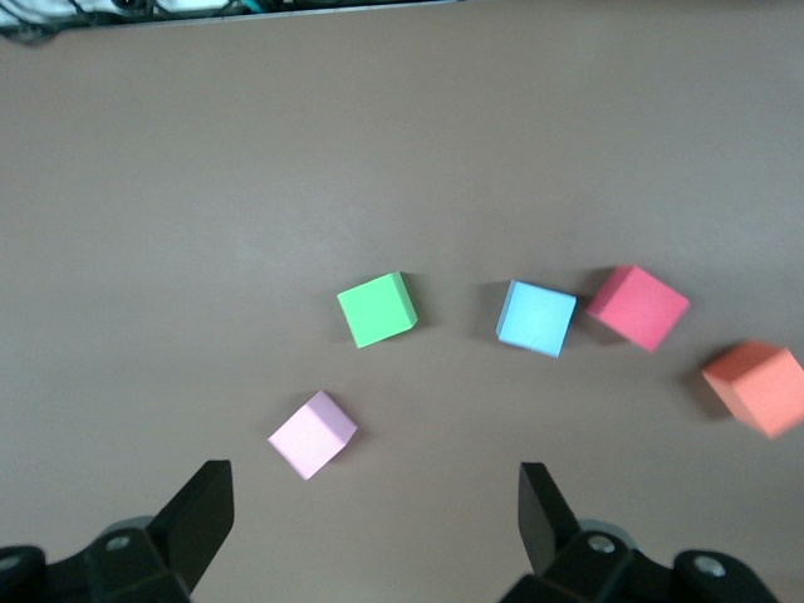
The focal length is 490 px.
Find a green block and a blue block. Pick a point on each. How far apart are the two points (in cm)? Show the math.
Green block: at (378, 308), depth ~ 49.7 cm
Blue block: at (537, 313), depth ~ 47.9 cm
Offset in the image plane ~ 15.7 cm
Depth offset = 49.7 - 47.9 = 1.8 cm
Straight-line distance = sqrt(offset in the image plane**2 + depth offset**2) = sqrt(15.7**2 + 1.8**2) = 15.8 cm
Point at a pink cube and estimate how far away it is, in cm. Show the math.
Position in the image: (319, 430)
Edge pixels: (287, 460), (340, 410)
Size in pixels = sqrt((340 - 287)**2 + (460 - 410)**2) = 73 px
Actual size ~ 7.8 cm
Distance from the camera = focal length * actual size / size in pixels = 490 * 7.8 / 73 = 52.4 cm
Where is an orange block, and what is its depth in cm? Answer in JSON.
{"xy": [758, 377], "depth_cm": 45.6}
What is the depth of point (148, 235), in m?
0.58
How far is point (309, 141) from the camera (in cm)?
55.0
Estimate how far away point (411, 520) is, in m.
0.58
